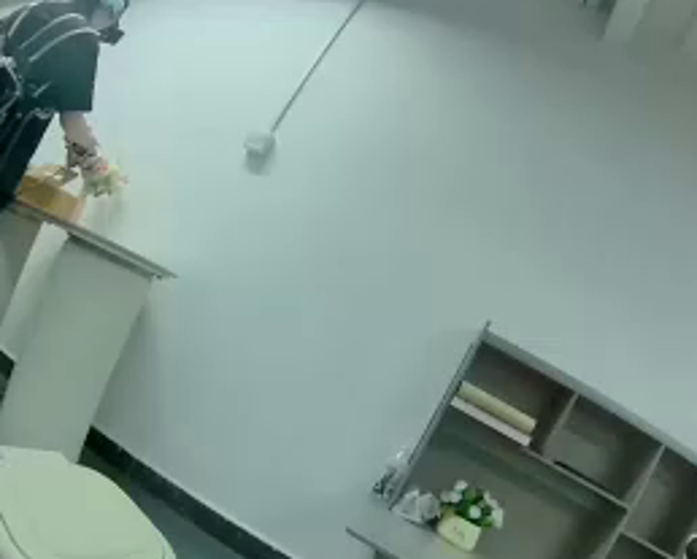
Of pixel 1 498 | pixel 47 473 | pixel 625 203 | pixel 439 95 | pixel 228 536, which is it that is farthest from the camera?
pixel 439 95

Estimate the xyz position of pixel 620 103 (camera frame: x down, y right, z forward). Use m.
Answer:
(-0.761, 1.043, 1.497)

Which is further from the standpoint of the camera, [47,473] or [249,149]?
[249,149]

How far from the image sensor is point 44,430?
1.013 meters

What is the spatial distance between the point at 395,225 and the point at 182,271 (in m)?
0.811

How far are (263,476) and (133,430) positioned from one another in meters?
0.573

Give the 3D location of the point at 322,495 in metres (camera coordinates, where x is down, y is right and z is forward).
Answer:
(0.709, -0.089, 1.212)

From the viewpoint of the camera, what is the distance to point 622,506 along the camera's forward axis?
3.166 feet

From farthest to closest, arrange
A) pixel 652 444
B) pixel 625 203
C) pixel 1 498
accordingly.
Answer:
pixel 625 203 → pixel 652 444 → pixel 1 498

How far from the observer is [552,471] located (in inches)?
42.88

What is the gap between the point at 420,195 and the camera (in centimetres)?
147.5

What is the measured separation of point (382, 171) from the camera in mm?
1525

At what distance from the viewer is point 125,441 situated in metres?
1.385

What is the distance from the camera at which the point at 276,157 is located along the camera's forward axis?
5.299 ft

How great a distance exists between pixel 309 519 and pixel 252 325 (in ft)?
2.346

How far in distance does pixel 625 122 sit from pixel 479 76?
0.584 metres

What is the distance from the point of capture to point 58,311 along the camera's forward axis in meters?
1.060

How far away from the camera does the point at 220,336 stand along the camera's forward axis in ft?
4.720

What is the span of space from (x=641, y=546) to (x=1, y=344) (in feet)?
9.271

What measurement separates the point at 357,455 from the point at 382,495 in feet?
0.529

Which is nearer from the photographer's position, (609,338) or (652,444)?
(652,444)

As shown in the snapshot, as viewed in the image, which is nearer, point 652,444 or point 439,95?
point 652,444

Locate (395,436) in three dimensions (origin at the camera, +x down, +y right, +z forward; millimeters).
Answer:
(499, 156, 1238)
